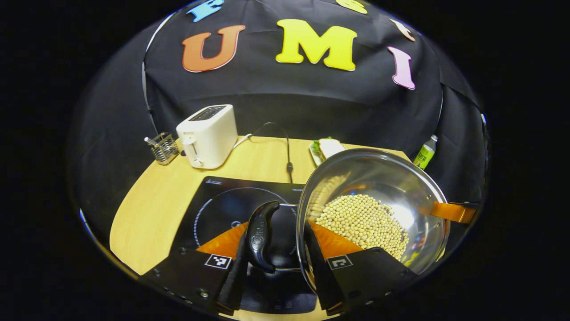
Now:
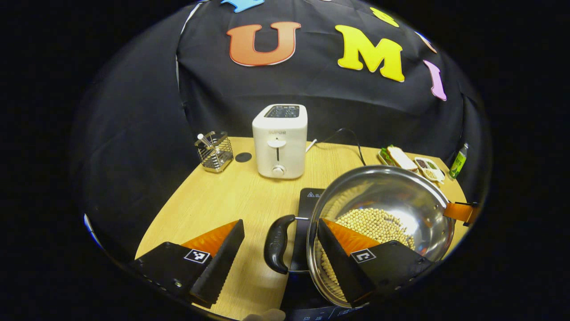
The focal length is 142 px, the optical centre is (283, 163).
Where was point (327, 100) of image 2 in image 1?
[264, 96]
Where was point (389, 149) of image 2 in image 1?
[321, 140]
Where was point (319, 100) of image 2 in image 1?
[256, 97]
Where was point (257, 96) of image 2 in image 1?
[203, 98]
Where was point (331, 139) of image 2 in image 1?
[271, 133]
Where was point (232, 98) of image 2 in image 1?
[186, 101]
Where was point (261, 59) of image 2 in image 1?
[207, 64]
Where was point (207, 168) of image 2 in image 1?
[158, 161]
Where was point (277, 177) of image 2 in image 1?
[200, 167]
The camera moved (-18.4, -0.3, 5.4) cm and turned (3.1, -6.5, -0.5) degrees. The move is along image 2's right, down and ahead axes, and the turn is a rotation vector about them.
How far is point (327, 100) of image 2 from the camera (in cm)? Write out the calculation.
Same point in image 1: (264, 96)
Lens distortion: too large to triangulate
Depth ≈ 48.5 cm
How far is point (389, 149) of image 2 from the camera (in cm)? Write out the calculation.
Same point in image 1: (321, 140)
Lens distortion: too large to triangulate
Depth ≈ 40.7 cm
